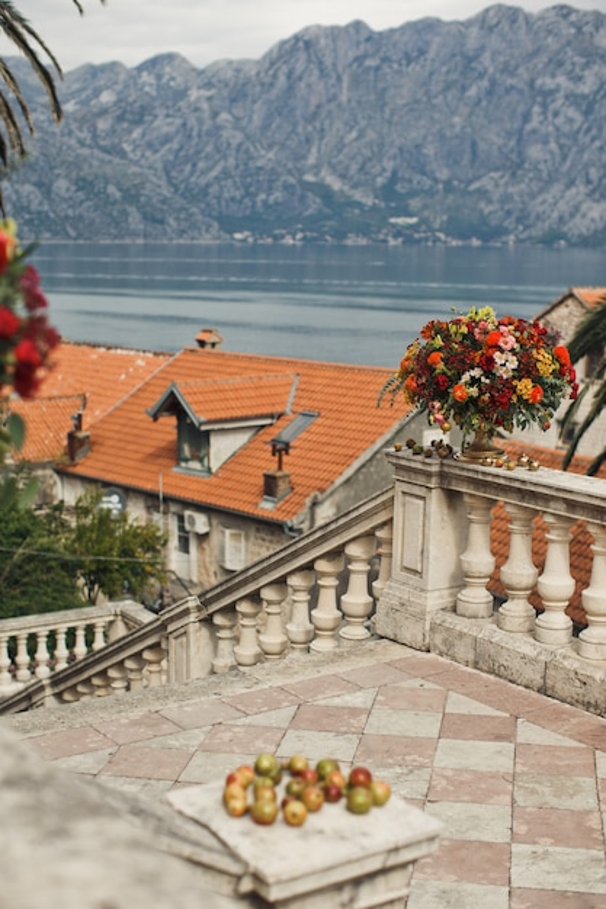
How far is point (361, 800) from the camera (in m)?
3.422
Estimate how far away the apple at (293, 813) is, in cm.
334.0
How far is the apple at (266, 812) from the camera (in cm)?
333.0
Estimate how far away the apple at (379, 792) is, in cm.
346.9
